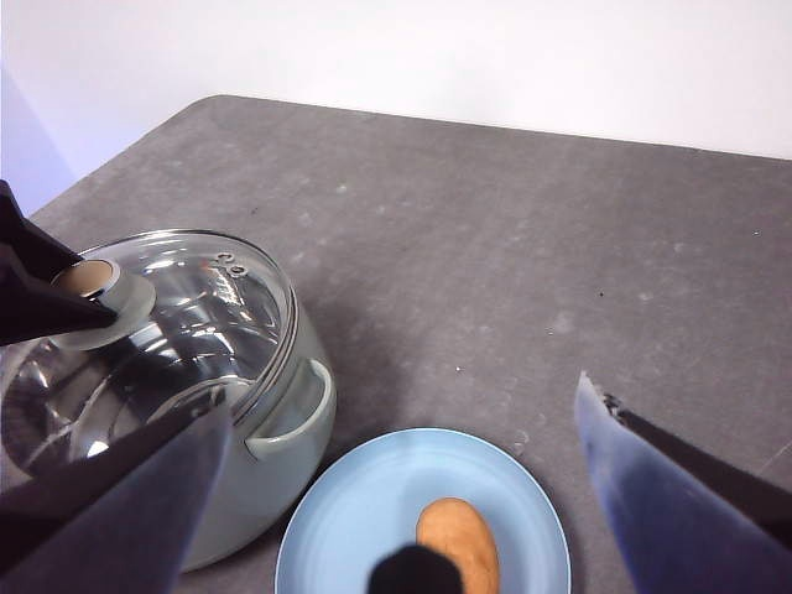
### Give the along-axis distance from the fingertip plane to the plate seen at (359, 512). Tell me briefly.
The plate: 22.5 cm.

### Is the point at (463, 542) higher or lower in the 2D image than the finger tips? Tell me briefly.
The point at (463, 542) is lower in the 2D image.

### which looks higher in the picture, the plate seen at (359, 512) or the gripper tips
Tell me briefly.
In the picture, the gripper tips appear higher than the plate seen at (359, 512).

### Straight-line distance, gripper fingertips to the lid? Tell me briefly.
39.3 cm.

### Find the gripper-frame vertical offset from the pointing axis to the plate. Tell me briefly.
23.9 cm down in the wrist view.

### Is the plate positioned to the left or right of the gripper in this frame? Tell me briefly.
That's left.

